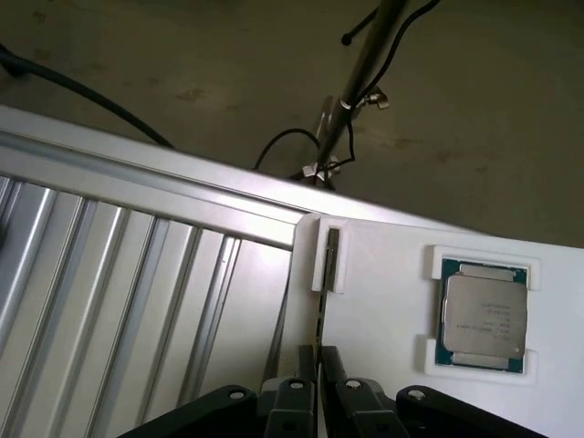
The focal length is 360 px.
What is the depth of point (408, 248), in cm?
19.3
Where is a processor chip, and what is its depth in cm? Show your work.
Pixel: (484, 309)
Edge pixels: (479, 366), (487, 265)
Size in the image = √((487 − 479)² + (366 − 265)²) = 101 px
Real size ≈ 5.1 cm
Depth = focal length × real size ÷ size in the image = 360 × 5.1 ÷ 101 = 18.2 cm
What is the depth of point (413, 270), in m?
0.19
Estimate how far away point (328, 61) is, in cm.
116.5
